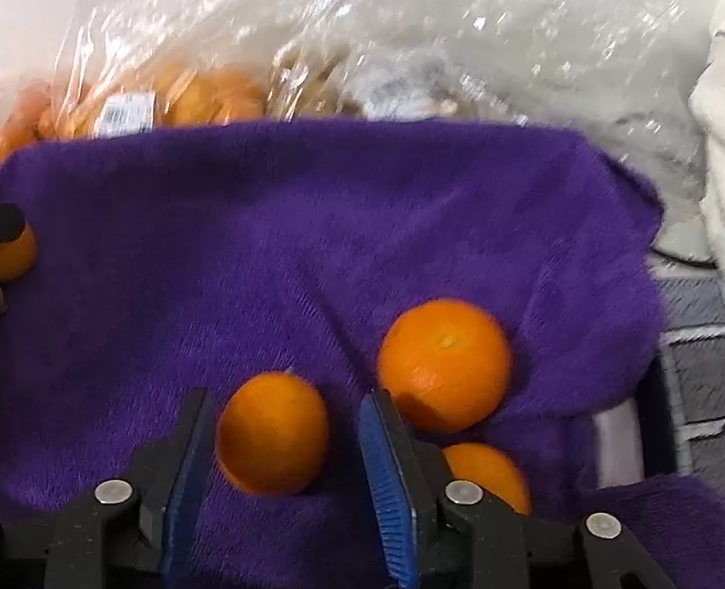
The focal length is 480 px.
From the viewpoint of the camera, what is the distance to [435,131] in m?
0.20

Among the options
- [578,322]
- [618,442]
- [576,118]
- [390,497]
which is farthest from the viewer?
[576,118]

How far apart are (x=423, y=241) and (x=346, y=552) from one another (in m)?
0.13

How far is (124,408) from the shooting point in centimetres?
15.3

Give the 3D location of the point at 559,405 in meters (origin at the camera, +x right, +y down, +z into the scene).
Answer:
(0.061, 0.033, 0.134)

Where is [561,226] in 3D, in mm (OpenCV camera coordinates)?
(82, -27, 183)

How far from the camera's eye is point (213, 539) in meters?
0.12

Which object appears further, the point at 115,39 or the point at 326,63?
the point at 115,39

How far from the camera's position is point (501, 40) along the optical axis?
25.0 cm

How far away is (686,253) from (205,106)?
277 mm

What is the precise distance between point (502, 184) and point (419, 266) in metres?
0.05

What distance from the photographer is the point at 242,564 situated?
11.7cm

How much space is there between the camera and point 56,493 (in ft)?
0.42

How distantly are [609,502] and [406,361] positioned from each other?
2.91 inches

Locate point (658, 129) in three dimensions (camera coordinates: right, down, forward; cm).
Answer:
(18.6, -9.7, 24.0)

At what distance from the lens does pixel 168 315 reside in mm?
181

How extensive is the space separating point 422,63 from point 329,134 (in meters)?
0.07

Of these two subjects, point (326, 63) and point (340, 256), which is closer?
point (340, 256)

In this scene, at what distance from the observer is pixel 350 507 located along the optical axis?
12.8 cm

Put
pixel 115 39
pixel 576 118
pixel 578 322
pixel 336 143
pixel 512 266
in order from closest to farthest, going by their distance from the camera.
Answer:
pixel 578 322 < pixel 512 266 < pixel 336 143 < pixel 576 118 < pixel 115 39

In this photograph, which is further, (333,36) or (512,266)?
(333,36)

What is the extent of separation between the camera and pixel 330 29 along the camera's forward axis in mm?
262

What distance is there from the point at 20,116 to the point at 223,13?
0.18 metres
